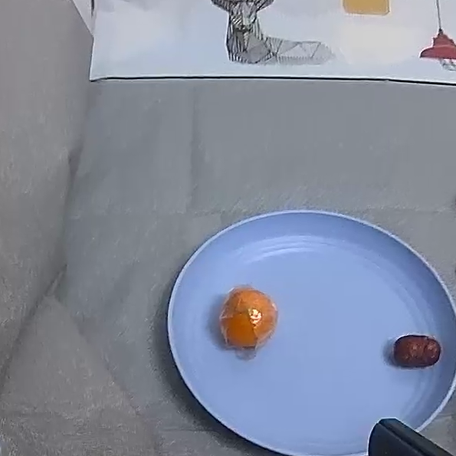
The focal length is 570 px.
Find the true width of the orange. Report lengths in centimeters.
3.8 centimeters
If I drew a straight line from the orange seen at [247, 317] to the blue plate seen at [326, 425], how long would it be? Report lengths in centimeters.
8.5 centimeters
